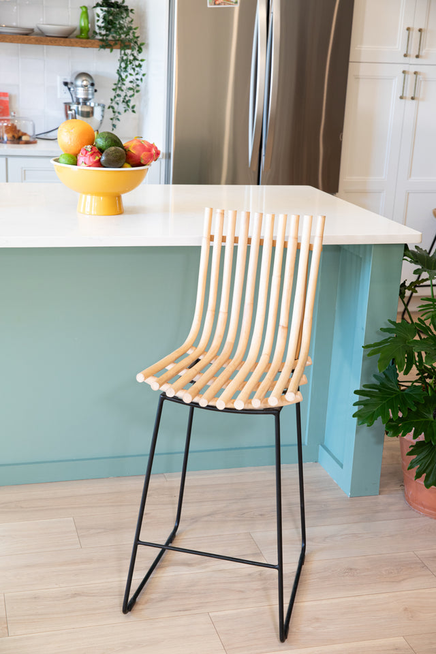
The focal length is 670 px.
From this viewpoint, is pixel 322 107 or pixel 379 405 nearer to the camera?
pixel 379 405

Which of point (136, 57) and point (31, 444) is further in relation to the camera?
point (136, 57)

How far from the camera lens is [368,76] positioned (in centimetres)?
372

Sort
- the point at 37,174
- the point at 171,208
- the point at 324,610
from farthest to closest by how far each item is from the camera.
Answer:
the point at 37,174
the point at 171,208
the point at 324,610

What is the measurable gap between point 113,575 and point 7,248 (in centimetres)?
98

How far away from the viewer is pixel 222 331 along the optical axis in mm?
1777

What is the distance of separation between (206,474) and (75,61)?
2.84m

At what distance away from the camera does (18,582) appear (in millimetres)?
1766

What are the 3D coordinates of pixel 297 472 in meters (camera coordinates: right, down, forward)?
(0.28, 0.52, 2.38)

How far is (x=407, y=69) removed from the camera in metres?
3.79

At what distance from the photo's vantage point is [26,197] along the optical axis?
2.18 m

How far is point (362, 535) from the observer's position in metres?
2.05

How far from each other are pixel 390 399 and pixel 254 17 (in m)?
2.29

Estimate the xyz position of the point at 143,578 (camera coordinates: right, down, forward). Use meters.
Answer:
(-0.20, 0.67, 1.80)

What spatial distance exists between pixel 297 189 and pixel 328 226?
731mm

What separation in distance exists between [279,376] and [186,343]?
268 millimetres

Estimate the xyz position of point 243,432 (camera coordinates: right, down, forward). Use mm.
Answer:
(90, 371, 2348)

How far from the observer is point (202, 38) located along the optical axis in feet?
11.0

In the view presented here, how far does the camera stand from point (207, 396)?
155 cm

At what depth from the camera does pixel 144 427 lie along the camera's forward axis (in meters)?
2.24

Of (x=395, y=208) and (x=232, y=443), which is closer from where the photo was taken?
(x=232, y=443)

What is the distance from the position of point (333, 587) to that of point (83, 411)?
94cm

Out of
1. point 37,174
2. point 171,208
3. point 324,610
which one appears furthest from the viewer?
point 37,174
